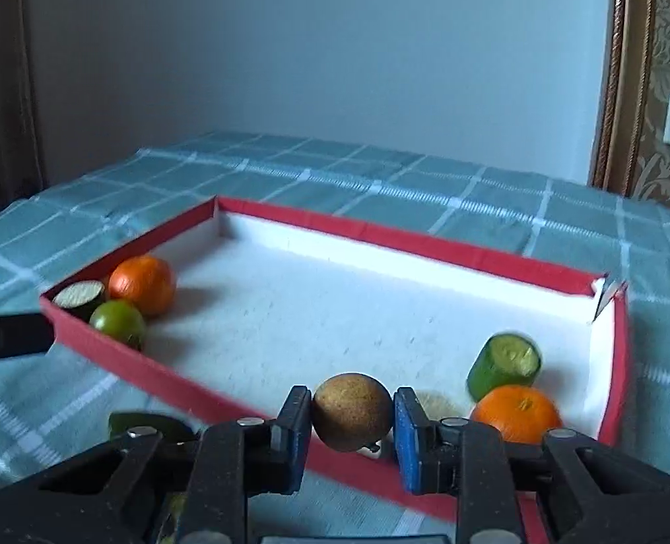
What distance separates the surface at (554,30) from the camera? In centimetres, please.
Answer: 71.7cm.
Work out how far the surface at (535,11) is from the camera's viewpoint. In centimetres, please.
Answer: 71.2cm.
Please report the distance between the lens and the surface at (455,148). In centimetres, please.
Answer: 86.3cm.
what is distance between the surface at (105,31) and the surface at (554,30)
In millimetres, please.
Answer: 907mm.
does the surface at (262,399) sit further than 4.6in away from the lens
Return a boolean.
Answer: True
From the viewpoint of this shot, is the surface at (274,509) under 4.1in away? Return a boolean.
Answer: False
